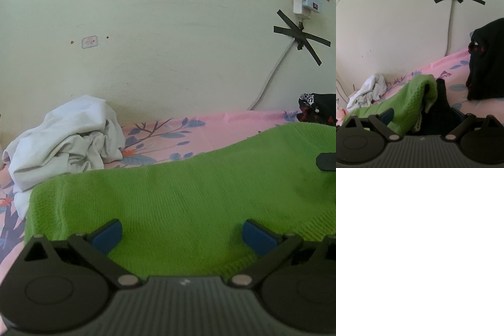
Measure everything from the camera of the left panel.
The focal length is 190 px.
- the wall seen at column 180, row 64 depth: 363 millimetres
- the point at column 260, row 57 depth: 363 millimetres
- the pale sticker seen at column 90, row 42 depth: 308 millimetres
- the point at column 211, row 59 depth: 362 millimetres
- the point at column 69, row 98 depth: 364 millimetres
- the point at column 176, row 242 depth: 130 millimetres
